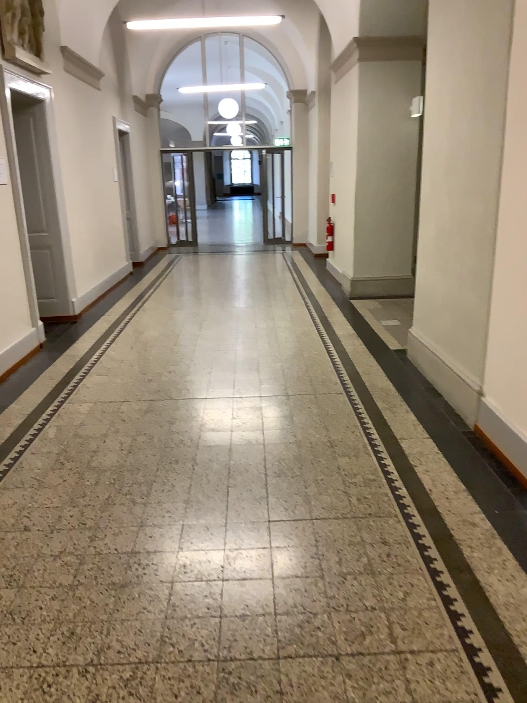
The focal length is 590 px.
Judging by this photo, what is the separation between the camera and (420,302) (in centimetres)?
470

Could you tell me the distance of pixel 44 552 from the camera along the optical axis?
8.32 feet

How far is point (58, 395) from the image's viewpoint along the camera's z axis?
4.34 metres

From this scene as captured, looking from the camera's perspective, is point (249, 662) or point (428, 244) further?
point (428, 244)

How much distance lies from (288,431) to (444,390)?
4.01 ft

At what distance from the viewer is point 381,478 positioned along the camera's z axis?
3.08 m

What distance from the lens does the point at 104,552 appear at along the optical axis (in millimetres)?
2525

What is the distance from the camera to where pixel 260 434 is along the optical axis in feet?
12.0

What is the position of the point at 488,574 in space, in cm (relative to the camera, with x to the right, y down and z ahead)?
(89, 91, 231)

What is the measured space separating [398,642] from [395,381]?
2561 mm

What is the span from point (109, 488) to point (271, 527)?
3.00 ft

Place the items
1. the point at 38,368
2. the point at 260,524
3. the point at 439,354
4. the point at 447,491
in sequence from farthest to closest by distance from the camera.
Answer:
the point at 38,368, the point at 439,354, the point at 447,491, the point at 260,524

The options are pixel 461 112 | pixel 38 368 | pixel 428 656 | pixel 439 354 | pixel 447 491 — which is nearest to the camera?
pixel 428 656

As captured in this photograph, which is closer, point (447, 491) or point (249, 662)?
point (249, 662)

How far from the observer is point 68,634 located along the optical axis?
6.80ft

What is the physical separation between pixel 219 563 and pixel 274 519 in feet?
1.30

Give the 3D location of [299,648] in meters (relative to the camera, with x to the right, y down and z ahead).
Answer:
(0.13, 1.03, 1.99)

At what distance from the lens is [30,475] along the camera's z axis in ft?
10.5

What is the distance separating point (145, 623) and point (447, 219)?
10.5 feet

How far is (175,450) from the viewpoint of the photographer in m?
3.46

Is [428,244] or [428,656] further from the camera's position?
[428,244]

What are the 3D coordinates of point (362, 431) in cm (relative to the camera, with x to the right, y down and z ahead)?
(62, 54, 363)

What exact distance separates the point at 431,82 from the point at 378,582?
3384mm
